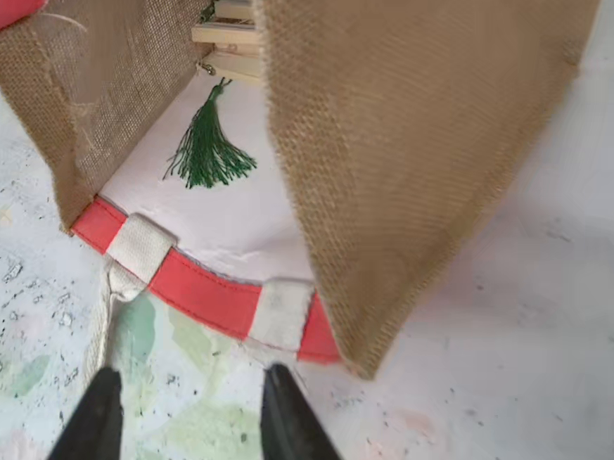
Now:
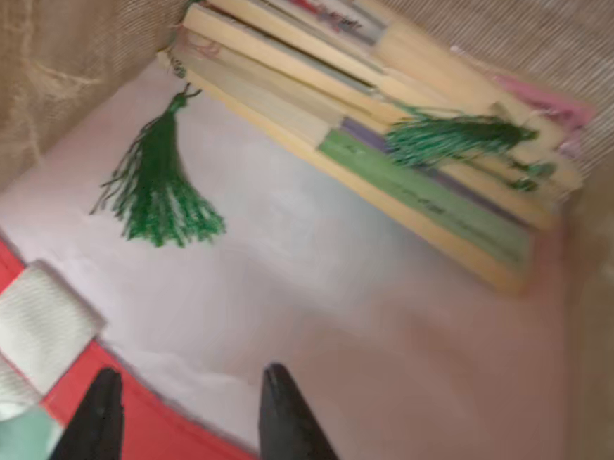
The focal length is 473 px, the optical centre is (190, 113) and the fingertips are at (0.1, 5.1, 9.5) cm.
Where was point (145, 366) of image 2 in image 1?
[205, 258]
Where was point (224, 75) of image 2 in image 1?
[245, 63]
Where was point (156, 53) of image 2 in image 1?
[195, 65]
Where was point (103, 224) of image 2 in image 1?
[172, 183]
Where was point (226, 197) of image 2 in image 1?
[253, 143]
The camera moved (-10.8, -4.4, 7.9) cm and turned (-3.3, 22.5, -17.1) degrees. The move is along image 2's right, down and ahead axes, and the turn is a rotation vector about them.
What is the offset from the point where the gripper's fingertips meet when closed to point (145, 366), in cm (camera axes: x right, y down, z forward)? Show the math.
In image 1: (205, 258)
Lens distortion: small
Corrected for the turn = (205, 258) rotated by (3.3, -22.5, 17.1) degrees = (-28, 209)
Disparity in x = -28 - 145 = -173 px
Pixels from centre = -28 - 190 = -218 px
Depth = (focal length × move right - pixels from centre × move ahead) / disparity = (473 × (-10.8) - (-218) × 7.9) / (-173) = (-5108.4 - (-1722.2)) / (-173) = -3386.2 / (-173) = 19.6 cm
Right of the camera ≈ -1.9 cm
Down from the camera ≈ 9.7 cm
Offset = (right, down, depth) - fingertips = (-1.9, 9.7, 19.6) - (0.1, 5.1, 9.5) = (-2.0, 4.6, 10.1) cm
Between the fingers? no
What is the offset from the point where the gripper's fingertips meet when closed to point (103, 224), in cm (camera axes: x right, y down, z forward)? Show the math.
In image 1: (172, 183)
Lens distortion: small
Corrected for the turn = (172, 183) rotated by (3.3, -22.5, 17.1) degrees = (-42, 122)
Disparity in x = -42 - 103 = -145 px
Pixels from centre = -42 - 190 = -232 px
Depth = (focal length × move right - pixels from centre × move ahead) / disparity = (473 × (-10.8) - (-232) × 7.9) / (-145) = (-5108.4 - (-1832.8)) / (-145) = -3275.6 / (-145) = 22.6 cm
Right of the camera ≈ -4.2 cm
Down from the camera ≈ 4.9 cm
Offset = (right, down, depth) - fingertips = (-4.2, 4.9, 22.6) - (0.1, 5.1, 9.5) = (-4.3, -0.2, 13.1) cm
Between the fingers? no
